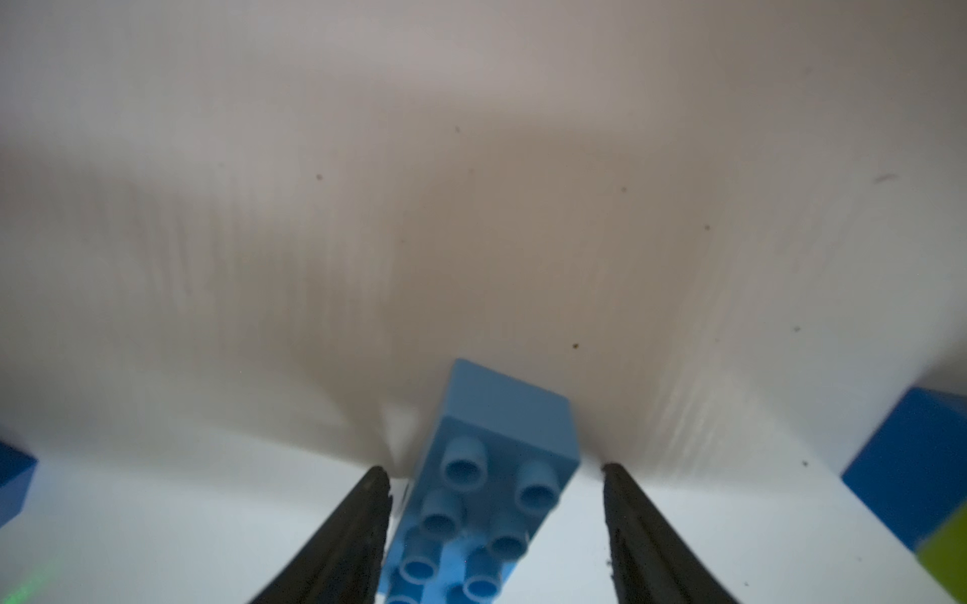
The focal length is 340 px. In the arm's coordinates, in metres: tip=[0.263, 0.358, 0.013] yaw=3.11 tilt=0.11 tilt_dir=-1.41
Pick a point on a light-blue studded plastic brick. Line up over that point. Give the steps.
Light-blue studded plastic brick: pixel (501, 458)
Spot straight below the gripper: (488, 491)
Error right in the image ≈ 0.003 m
Error up in the image ≈ 0.024 m
Image right, in the arm's axes = (cos(yaw), sin(yaw)) = (cos(3.11), sin(3.11)) = (-1.000, 0.032)
Image up, in the arm's axes = (-sin(yaw), cos(yaw)) = (-0.032, -1.000)
Move = error right × image right + error up × image up = 0.003 × (-1.000, 0.032) + 0.024 × (-0.032, -1.000) = (-0.004, -0.024) m
New position = tip + move = (0.263, 0.358) + (-0.004, -0.024) = (0.259, 0.334) m
Distance to move = √((-0.004)² + (-0.024)²) = 0.024 m
Lined up before moving (within 0.02 m)? 0.024 ≥ 0.02, so no
